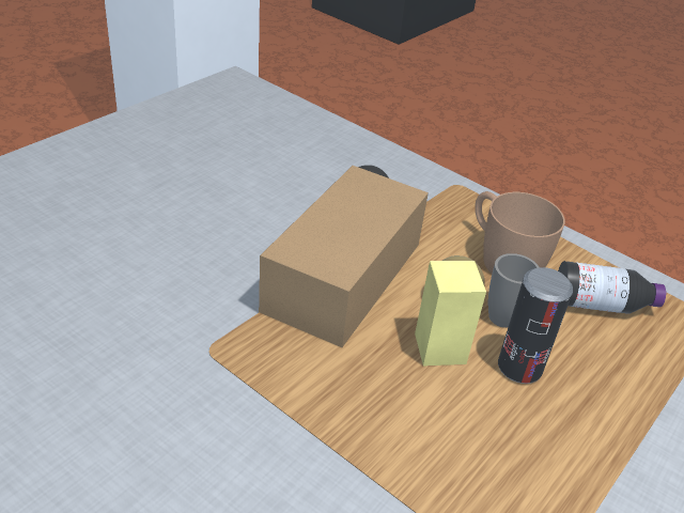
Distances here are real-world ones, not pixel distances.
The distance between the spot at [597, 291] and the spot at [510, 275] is 11.3 cm.
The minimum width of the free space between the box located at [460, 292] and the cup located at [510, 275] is 4.2 cm.
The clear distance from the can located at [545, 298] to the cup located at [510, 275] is 3.0 cm.
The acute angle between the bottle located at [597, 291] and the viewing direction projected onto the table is 88 degrees.
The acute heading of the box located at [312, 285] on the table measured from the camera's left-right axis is 62 degrees.
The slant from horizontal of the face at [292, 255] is 0 degrees.
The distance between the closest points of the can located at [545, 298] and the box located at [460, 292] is 3.6 cm.
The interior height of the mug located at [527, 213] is 8.3 cm.
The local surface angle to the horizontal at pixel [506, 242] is 88 degrees.
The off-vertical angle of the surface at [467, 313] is 0 degrees.
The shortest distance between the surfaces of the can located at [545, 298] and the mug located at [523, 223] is 11.7 cm.
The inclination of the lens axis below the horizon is 39 degrees.
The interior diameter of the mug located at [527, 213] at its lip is 9.3 cm.
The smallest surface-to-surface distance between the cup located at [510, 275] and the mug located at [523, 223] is 3.5 cm.
